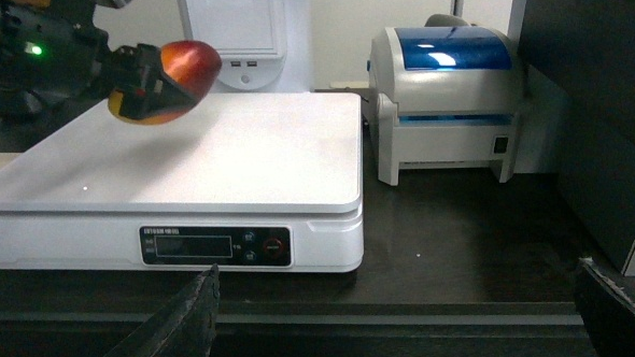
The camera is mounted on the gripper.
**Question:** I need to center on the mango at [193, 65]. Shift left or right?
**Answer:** left

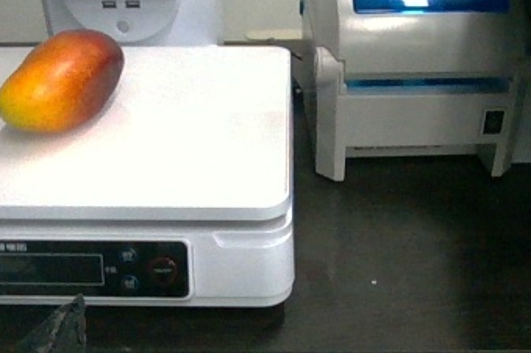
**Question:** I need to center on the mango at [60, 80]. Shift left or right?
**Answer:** left

